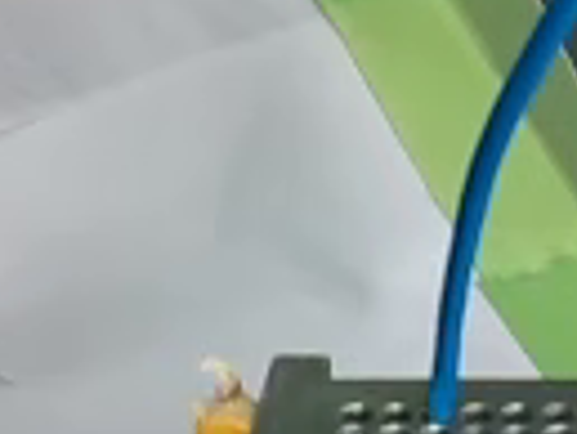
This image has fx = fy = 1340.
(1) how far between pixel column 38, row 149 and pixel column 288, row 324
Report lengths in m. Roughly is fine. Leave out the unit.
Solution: 0.07
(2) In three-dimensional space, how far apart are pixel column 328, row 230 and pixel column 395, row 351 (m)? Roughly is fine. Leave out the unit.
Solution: 0.04
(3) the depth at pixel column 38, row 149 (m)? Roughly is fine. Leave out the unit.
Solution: 0.31
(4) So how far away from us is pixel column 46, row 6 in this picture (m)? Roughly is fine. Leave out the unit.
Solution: 0.27
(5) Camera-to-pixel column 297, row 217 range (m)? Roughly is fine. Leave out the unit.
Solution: 0.28
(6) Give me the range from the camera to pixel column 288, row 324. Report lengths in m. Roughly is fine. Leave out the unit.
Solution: 0.31
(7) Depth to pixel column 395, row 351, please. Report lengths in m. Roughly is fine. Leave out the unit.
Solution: 0.30
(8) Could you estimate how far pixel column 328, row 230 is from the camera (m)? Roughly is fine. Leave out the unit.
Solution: 0.28
